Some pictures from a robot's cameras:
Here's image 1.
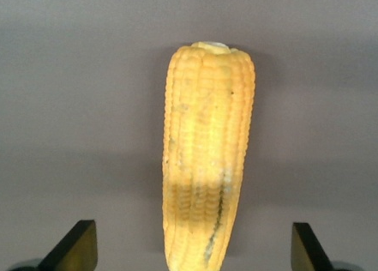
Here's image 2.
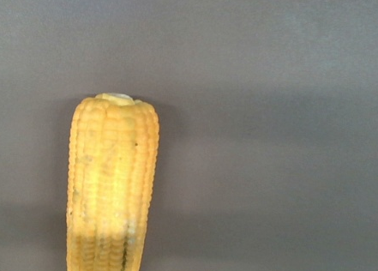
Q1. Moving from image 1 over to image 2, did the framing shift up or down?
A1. up

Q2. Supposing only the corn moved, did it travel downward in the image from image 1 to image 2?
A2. yes

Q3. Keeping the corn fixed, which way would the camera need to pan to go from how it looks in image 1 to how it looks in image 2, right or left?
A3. right

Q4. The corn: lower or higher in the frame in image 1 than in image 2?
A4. higher

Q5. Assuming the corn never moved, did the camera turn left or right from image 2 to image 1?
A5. left

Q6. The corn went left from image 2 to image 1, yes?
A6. no

